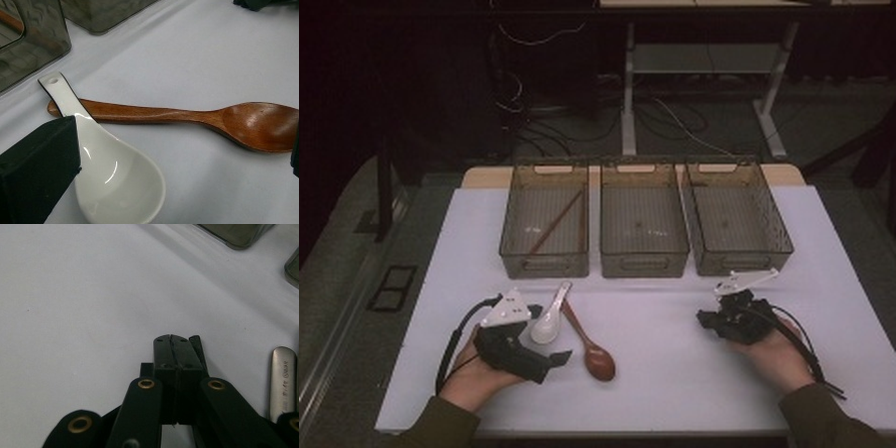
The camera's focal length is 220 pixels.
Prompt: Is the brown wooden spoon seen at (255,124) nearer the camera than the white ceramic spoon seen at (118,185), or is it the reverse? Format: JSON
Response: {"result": "white ceramic spoon"}

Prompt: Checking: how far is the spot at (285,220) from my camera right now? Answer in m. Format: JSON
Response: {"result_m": 0.122}

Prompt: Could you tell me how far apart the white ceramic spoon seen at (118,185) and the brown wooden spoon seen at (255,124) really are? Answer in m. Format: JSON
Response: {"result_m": 0.101}

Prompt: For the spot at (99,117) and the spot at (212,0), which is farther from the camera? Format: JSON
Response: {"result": "spot at (212,0)"}

